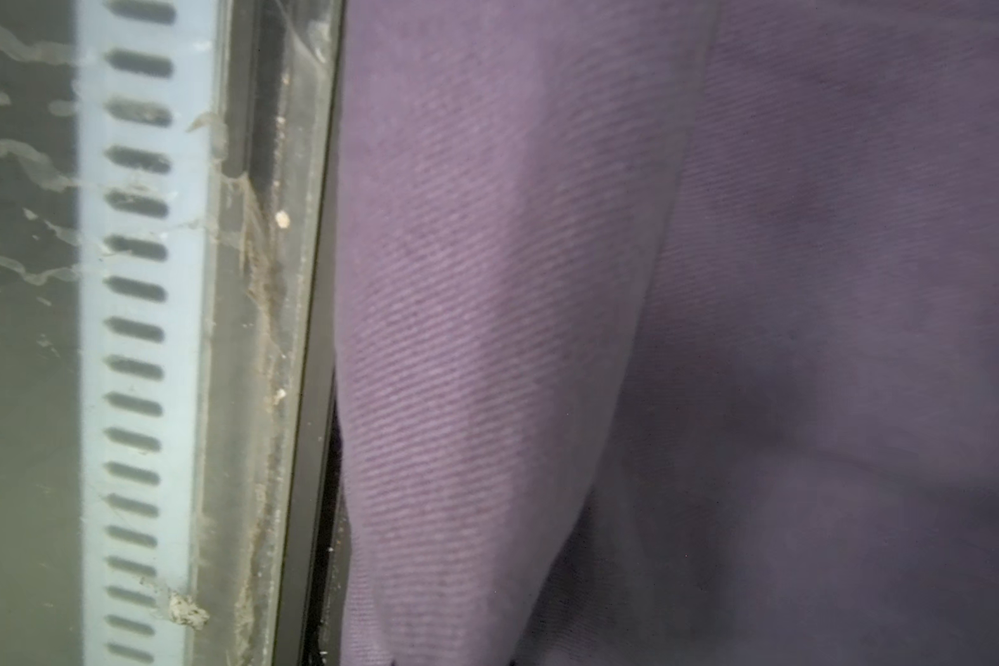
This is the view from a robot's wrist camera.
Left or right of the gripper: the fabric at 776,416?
I'd say right.

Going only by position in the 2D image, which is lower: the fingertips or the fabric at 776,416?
The fingertips are lower in the 2D image.

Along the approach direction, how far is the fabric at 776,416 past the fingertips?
2.7 centimeters.

